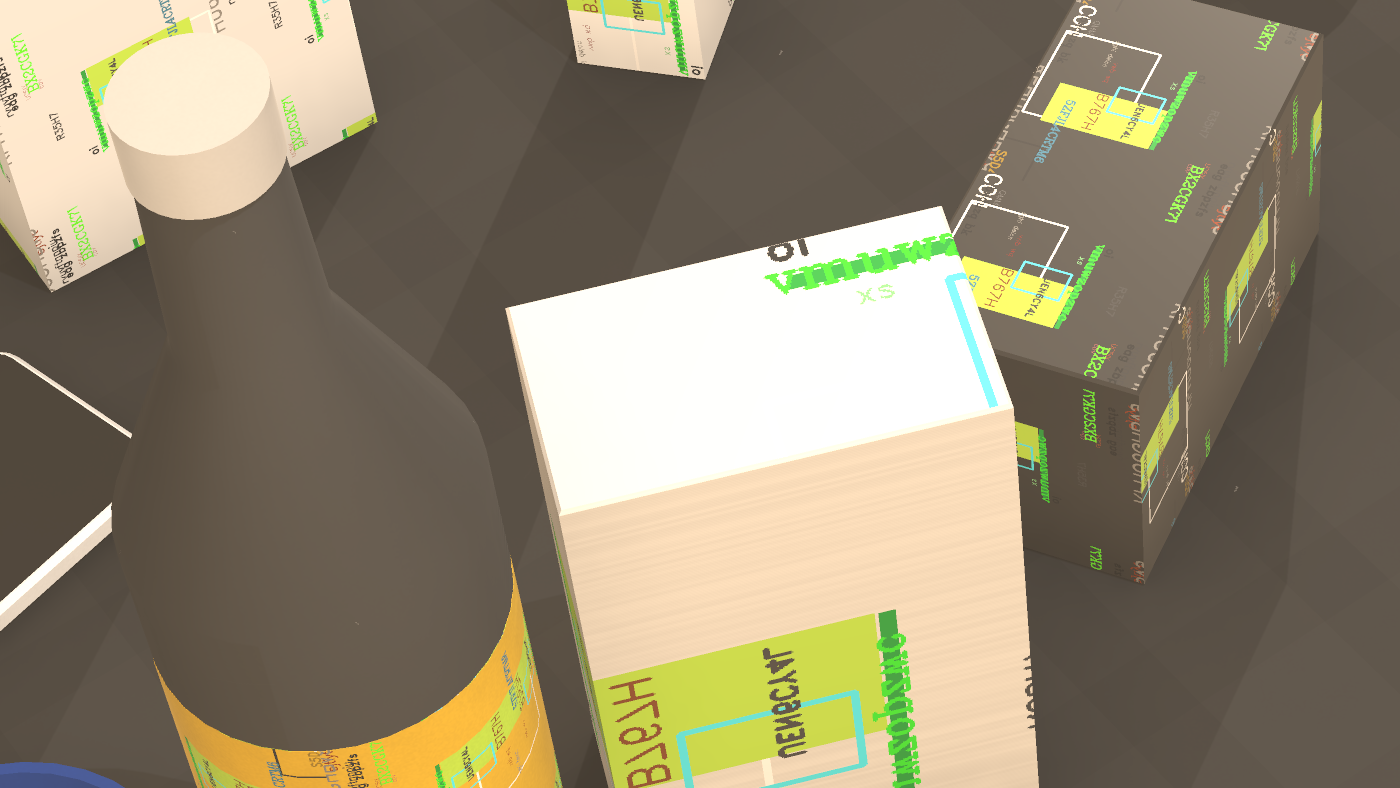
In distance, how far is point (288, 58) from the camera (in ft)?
3.643

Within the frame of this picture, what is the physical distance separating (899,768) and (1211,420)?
0.145m

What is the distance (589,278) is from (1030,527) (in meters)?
0.150

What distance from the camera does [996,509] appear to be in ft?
2.891

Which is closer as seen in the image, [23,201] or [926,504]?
[926,504]

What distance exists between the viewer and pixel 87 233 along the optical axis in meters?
1.111

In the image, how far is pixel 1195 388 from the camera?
1.011 meters

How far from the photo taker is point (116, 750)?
102.0 cm

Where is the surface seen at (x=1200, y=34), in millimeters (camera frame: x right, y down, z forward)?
(125, -89, 1033)

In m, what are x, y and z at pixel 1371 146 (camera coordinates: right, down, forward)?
(0.179, -0.066, 1.104)

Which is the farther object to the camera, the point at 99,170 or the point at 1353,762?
the point at 99,170

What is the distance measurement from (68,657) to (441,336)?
133mm

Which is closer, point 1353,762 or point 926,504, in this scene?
point 926,504

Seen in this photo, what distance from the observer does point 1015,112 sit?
1023mm

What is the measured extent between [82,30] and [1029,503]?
271 millimetres

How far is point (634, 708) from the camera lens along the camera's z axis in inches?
35.67

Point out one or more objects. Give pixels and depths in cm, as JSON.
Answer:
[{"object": "box", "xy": [789, 517], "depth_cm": 86.8}]

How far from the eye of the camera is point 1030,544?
1028mm
